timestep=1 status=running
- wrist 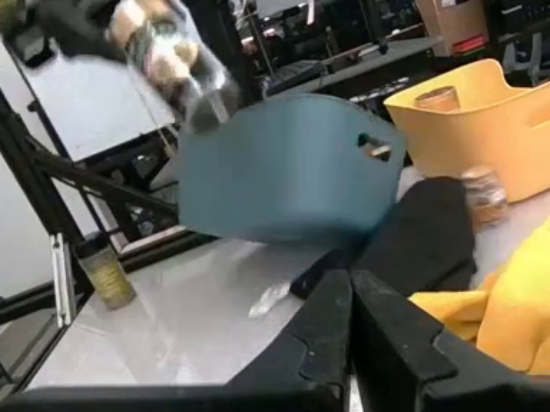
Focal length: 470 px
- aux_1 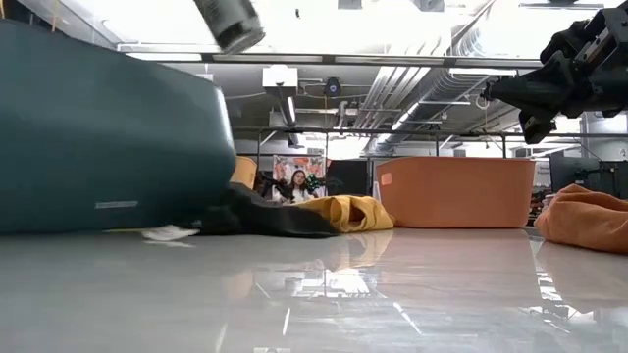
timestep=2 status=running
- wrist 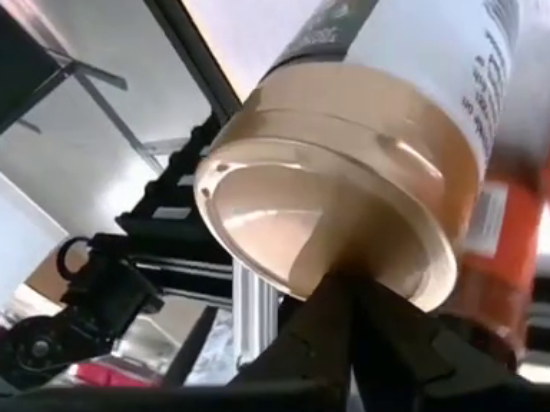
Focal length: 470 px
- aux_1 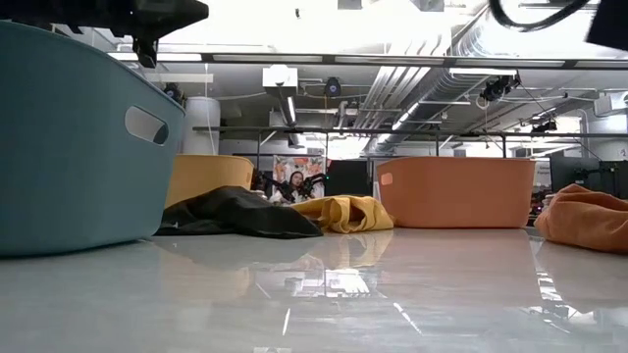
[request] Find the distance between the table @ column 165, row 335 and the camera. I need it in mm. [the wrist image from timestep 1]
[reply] 536 mm.
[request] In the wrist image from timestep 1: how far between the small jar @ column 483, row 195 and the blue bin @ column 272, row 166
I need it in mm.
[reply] 227 mm.
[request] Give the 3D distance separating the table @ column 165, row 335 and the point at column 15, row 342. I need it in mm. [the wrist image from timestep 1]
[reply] 2956 mm.
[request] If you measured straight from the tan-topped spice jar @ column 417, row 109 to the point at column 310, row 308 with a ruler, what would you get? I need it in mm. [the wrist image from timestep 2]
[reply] 44 mm.
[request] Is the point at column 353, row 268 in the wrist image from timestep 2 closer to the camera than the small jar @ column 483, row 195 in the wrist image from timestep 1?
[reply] Yes.
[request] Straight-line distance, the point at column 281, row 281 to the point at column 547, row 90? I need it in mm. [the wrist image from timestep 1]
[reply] 354 mm.
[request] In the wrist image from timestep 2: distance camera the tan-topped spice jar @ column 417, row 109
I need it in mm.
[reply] 90 mm.
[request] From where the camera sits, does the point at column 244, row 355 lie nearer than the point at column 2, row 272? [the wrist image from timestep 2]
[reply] Yes.
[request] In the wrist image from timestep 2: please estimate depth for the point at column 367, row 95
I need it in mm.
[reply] 90 mm.
